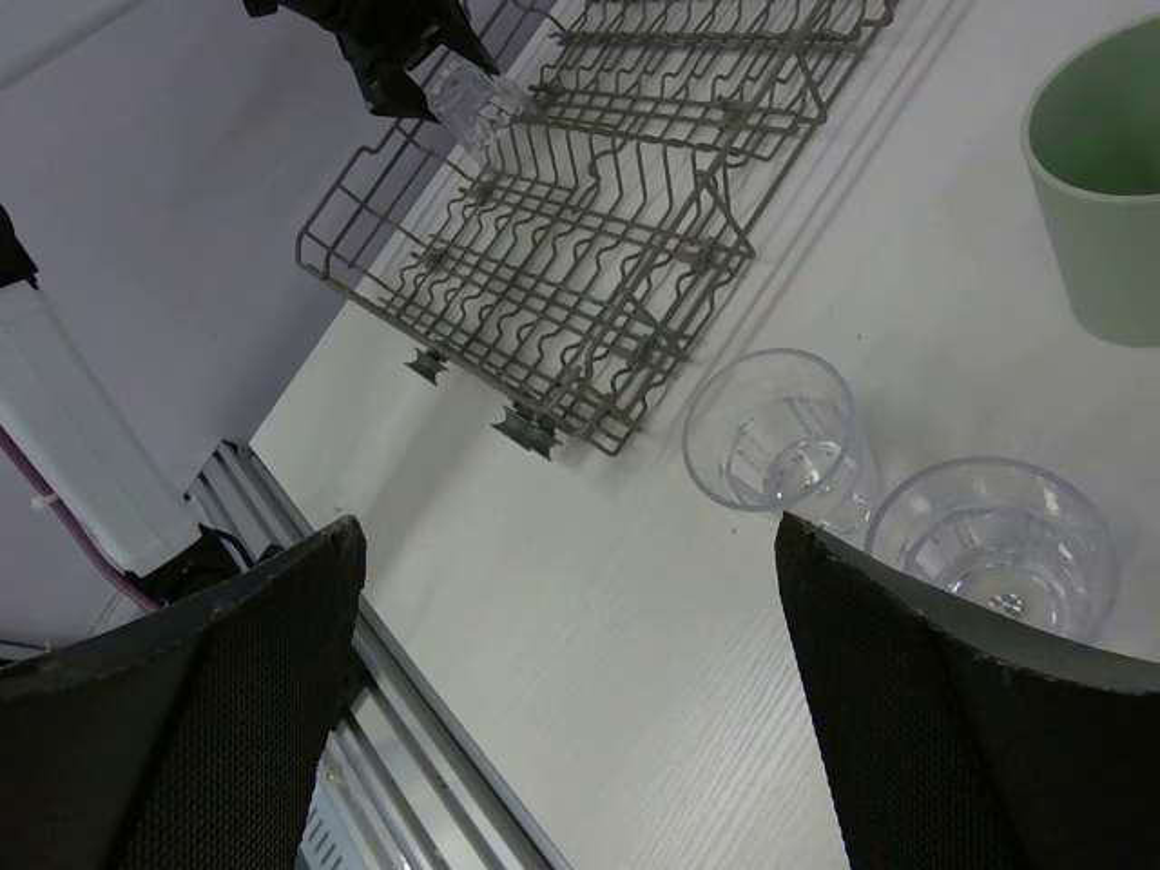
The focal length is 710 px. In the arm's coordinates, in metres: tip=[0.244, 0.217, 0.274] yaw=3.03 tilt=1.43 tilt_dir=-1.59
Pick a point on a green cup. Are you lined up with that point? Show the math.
Green cup: pixel (1093, 116)
Spot straight below the gripper: (863, 710)
Error right in the picture: about 0.160 m
Error up in the picture: about 0.204 m
Picture right, in the arm's axes = (cos(yaw), sin(yaw)) = (cos(3.03), sin(3.03)) = (-0.994, 0.111)
Picture up, in the arm's axes = (-sin(yaw), cos(yaw)) = (-0.111, -0.994)
Move = error right * picture right + error up * picture up = 0.160 * (-0.994, 0.111) + 0.204 * (-0.111, -0.994) = (-0.182, -0.185) m
Goal = tip + move = (0.244, 0.217) + (-0.182, -0.185) = (0.062, 0.032) m
Length of the move = sqrt((-0.182)^2 + (-0.185)^2) = 0.260 m
Lined up (within 0.02 m)? 0.260 >= 0.02, so no
